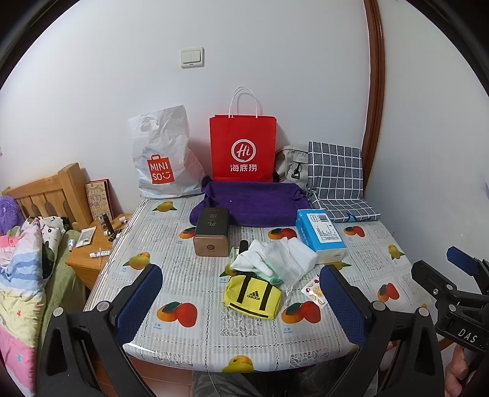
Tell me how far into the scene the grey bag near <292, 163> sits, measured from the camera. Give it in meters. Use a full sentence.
The camera is separated from the grey bag near <292, 163> by 0.685 meters.
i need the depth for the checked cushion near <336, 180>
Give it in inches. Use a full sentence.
From the viewpoint of this photo, the checked cushion near <336, 180> is 25.3 inches away.
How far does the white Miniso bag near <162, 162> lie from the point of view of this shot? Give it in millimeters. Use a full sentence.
The camera sees the white Miniso bag near <162, 162> at a depth of 544 millimeters.
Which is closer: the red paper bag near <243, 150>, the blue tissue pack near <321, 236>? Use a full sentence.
Of the red paper bag near <243, 150> and the blue tissue pack near <321, 236>, nearest the camera position is the blue tissue pack.
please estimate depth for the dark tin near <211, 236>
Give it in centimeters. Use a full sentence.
The range from the camera to the dark tin near <211, 236> is 41.7 centimeters.
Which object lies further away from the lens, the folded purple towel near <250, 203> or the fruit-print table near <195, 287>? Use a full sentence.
As for the folded purple towel near <250, 203> and the fruit-print table near <195, 287>, the farther away is the folded purple towel.
